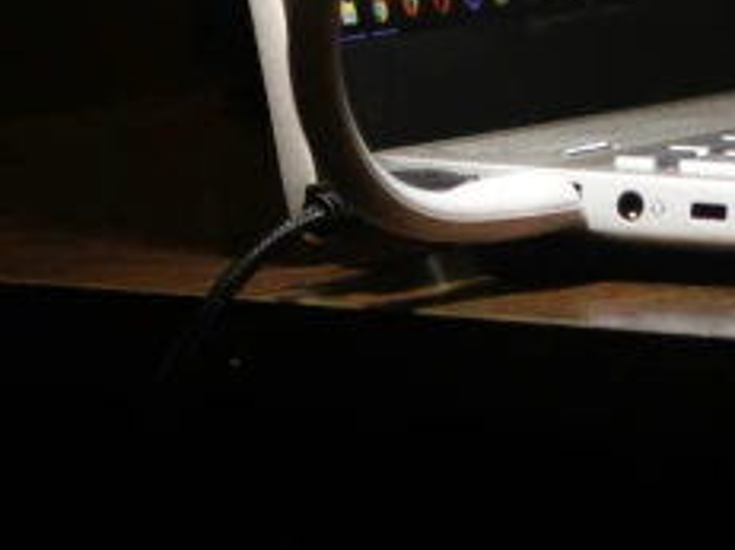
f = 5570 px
- Looking at the picture, what's the actual width of the black cable?
- ~4 millimeters.
- Estimate the distance from the camera to the black cable.
- ~814 millimeters.
